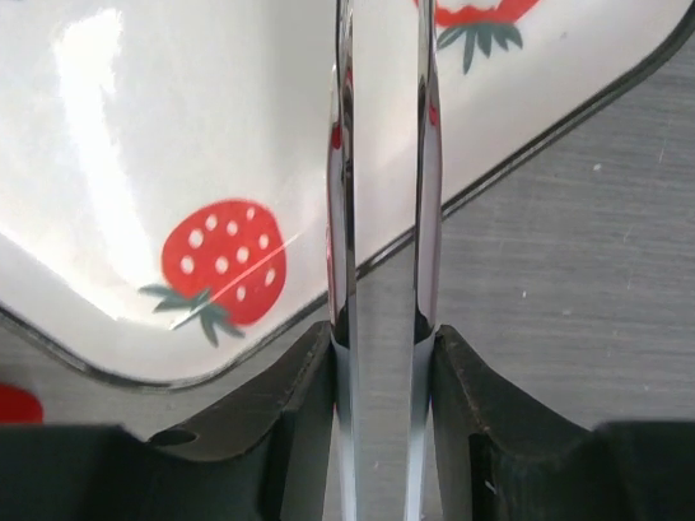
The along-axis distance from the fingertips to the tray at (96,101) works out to 3 inches.
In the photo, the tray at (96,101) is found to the left of the gripper.
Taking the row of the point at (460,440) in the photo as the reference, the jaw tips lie above it.
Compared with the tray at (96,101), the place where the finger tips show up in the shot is lower.
